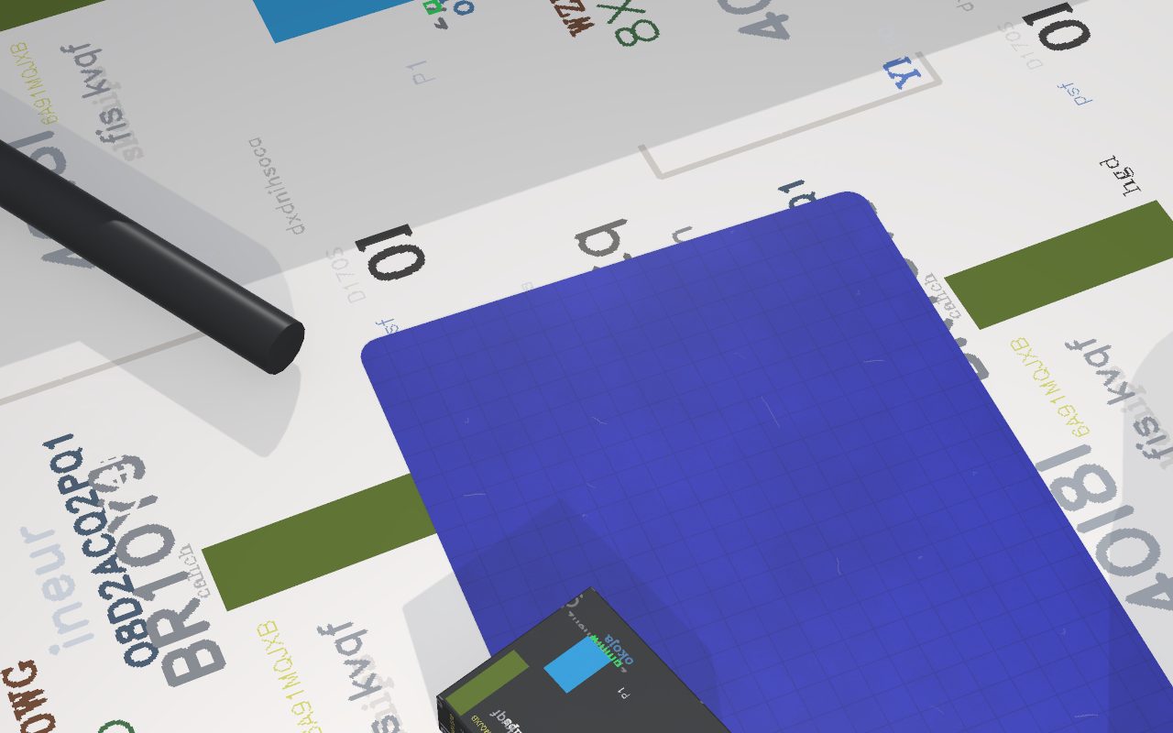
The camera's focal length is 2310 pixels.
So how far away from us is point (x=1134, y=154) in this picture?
104.2 cm.

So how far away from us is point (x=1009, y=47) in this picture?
108.0 cm.

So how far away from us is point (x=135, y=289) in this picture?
97.8 cm.

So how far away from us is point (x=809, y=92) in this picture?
106.2 cm.

